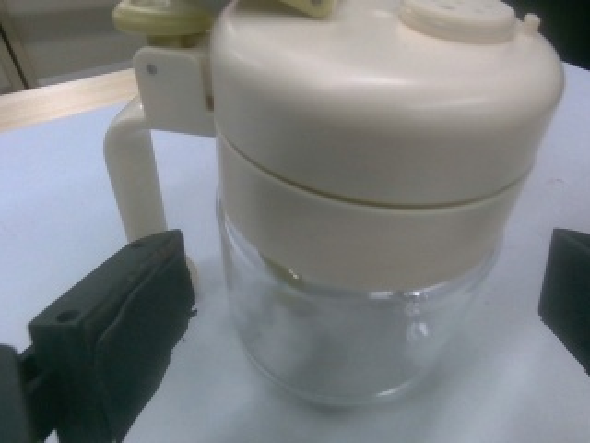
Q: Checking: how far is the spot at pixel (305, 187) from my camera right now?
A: 7.7 centimetres
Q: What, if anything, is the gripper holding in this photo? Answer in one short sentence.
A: The gripper isn't holding anything.
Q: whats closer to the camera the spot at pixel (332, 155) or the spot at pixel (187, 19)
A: the spot at pixel (332, 155)
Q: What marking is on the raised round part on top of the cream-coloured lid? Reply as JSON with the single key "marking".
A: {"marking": "small dots"}
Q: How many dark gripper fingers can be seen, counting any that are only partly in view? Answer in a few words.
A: Two gripper fingers.
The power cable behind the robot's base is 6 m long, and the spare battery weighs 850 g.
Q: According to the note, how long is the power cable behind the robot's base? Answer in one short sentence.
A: The power cable is 6 m long.
